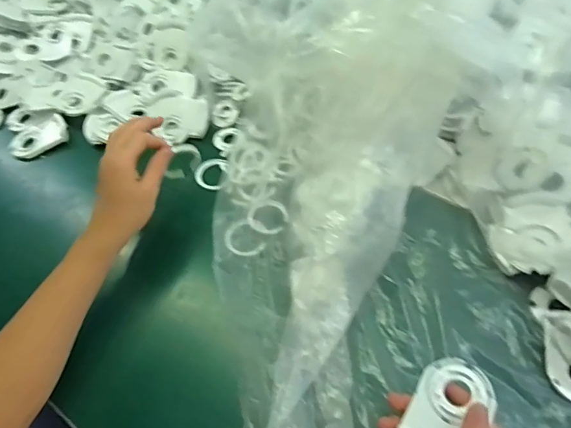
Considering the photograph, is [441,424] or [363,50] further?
[363,50]

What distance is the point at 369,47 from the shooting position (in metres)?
0.49

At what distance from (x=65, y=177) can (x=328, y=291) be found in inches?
15.66

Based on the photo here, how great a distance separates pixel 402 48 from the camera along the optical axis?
19.79 inches

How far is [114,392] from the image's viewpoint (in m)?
0.46

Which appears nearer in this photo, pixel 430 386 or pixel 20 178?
pixel 430 386

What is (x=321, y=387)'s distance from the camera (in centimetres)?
45.5

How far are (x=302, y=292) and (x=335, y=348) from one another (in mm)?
63

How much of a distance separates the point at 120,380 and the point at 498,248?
0.42 meters

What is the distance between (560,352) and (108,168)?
48.5 cm

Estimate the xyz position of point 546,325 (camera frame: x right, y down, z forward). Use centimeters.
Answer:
(25.5, 10.8, 46.9)

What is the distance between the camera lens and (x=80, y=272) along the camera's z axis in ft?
1.50

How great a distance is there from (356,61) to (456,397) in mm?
345

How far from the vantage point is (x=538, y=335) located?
18.73 inches

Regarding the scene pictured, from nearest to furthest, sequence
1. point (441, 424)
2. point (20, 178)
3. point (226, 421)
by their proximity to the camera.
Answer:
point (441, 424) → point (226, 421) → point (20, 178)

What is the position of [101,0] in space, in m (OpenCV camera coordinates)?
(-0.333, -0.386, 0.785)

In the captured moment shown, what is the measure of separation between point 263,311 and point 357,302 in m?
0.10

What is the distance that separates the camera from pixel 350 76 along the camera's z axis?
511 millimetres

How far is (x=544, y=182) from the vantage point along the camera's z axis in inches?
20.25

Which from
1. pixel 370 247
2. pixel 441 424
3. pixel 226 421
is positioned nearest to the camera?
pixel 441 424

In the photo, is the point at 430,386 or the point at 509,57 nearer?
the point at 430,386

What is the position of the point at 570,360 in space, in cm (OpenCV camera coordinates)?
(26.5, 13.6, 45.1)

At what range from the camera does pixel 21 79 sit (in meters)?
0.73
